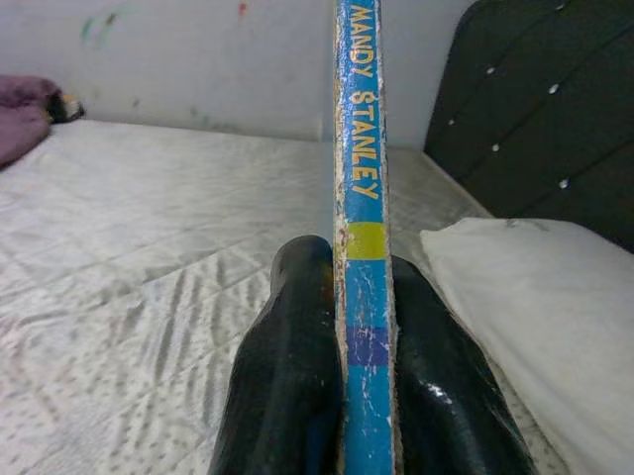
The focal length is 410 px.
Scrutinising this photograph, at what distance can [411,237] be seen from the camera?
93.5 centimetres

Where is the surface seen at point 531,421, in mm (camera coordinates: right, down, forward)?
(286, 249, 539)

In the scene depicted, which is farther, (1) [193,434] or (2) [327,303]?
(1) [193,434]

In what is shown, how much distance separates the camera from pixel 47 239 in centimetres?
72.9

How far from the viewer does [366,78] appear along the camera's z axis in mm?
83

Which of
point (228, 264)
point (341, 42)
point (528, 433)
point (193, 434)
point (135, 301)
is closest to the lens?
point (341, 42)

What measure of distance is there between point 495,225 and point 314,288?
0.775 m

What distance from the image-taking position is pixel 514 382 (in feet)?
1.846

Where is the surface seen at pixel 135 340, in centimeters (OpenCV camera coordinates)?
(-25.5, 14.6, 56.1)

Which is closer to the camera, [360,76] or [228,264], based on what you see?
[360,76]

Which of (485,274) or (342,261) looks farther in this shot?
(485,274)

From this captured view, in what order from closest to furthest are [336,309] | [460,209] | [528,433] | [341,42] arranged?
[336,309] < [341,42] < [528,433] < [460,209]

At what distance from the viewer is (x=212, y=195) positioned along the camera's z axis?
961mm

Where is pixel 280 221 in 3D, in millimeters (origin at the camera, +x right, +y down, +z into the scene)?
(-85, -34, 908)

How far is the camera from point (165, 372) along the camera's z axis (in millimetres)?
523

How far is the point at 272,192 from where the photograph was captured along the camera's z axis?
3.368ft

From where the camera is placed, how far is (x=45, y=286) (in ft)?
2.061

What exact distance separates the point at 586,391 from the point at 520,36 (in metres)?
0.891

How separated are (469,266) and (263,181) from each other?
0.584m

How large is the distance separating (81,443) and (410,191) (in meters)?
0.966

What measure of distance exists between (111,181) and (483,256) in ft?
2.724

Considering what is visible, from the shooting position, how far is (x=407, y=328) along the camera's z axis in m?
0.066

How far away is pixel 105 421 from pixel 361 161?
509 mm
